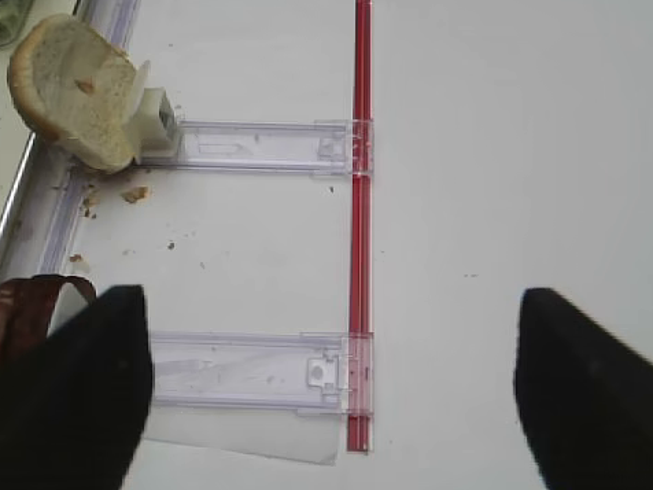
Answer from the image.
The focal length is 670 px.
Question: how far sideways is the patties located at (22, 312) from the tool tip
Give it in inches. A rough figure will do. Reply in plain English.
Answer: The sideways correction needed to align the end effector with the patties located at (22, 312) is 5in to the left.

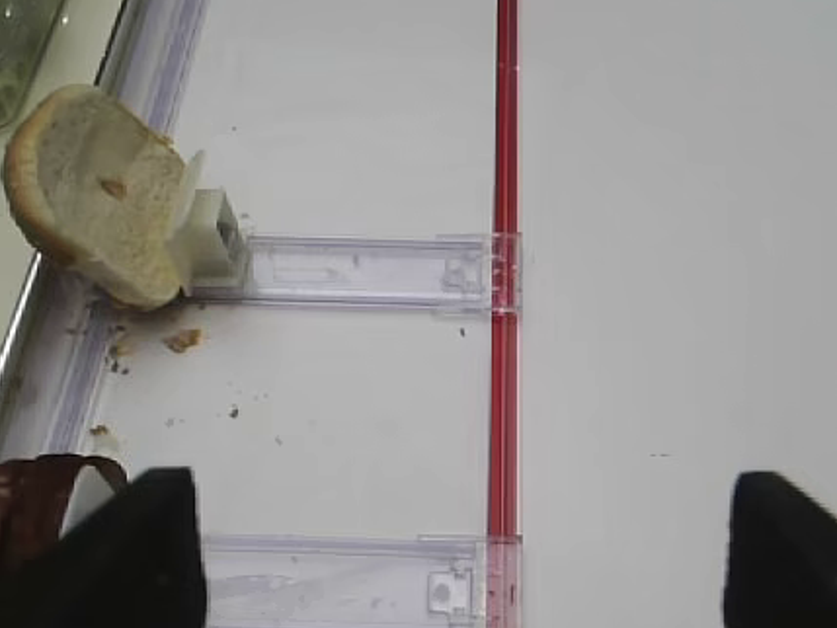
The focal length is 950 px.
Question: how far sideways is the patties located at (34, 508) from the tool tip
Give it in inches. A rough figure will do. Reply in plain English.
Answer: The sideways correction needed to align the end effector with the patties located at (34, 508) is 5in to the left.

